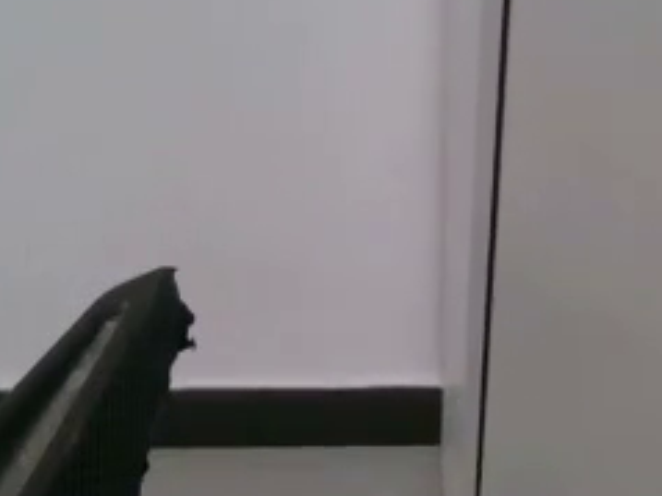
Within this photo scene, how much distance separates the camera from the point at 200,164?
0.762 meters

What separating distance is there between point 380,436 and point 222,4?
42.1 cm

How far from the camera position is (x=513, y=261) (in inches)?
18.36

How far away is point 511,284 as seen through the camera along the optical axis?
47.4 centimetres

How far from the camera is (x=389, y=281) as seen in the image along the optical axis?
80.6 cm

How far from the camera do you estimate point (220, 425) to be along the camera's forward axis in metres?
0.880

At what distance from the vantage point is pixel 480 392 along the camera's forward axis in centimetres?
51.2

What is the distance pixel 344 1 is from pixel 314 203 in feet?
0.552

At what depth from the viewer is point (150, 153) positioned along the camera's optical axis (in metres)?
0.762

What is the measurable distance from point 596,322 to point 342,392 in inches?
15.93

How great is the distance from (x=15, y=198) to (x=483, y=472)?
0.461m

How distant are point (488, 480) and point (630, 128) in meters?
0.242

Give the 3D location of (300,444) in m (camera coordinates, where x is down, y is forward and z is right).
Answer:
(0.194, 0.885, -0.028)

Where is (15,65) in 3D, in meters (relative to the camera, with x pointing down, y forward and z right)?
(-0.135, 0.735, -0.235)

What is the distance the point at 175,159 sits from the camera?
76.3 cm

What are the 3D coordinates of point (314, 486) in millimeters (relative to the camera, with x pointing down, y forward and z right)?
(226, 848, -15)

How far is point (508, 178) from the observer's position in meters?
0.442

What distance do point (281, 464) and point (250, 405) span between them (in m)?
0.063
